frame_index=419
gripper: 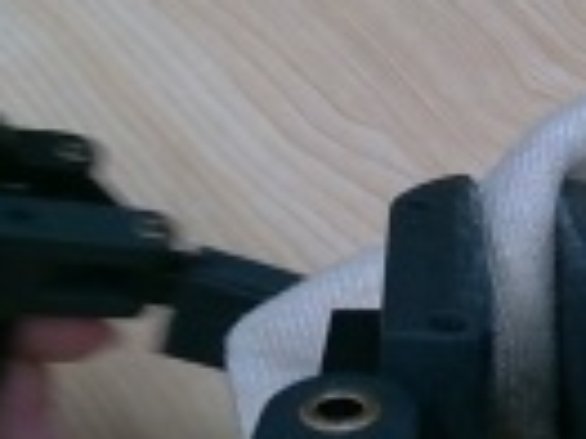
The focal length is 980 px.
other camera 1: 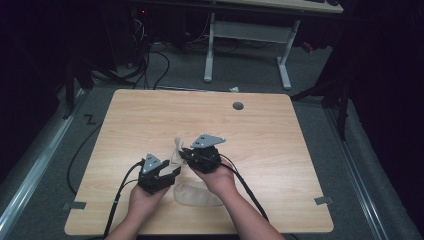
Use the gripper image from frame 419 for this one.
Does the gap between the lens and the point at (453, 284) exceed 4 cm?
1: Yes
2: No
1
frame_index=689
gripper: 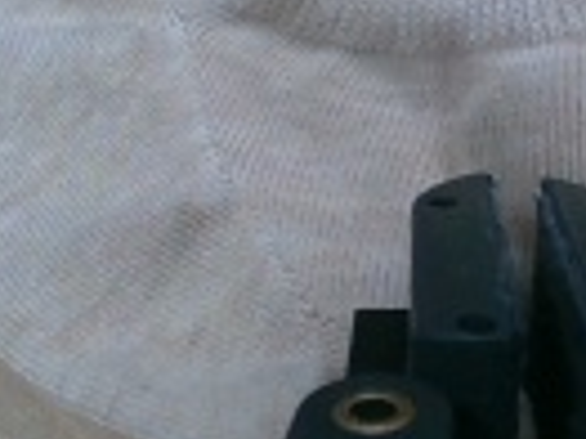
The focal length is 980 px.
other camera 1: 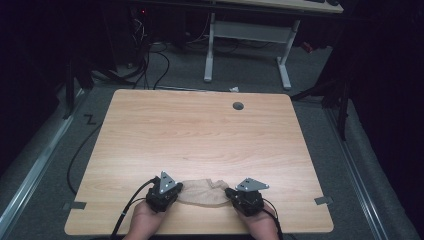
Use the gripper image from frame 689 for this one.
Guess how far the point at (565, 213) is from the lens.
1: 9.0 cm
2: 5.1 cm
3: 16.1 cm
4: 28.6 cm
1
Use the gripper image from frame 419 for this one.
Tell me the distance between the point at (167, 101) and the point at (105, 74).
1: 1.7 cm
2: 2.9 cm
2
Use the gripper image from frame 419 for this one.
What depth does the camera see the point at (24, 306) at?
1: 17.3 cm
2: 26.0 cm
1
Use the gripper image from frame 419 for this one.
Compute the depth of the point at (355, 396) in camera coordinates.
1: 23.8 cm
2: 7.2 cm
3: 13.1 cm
2
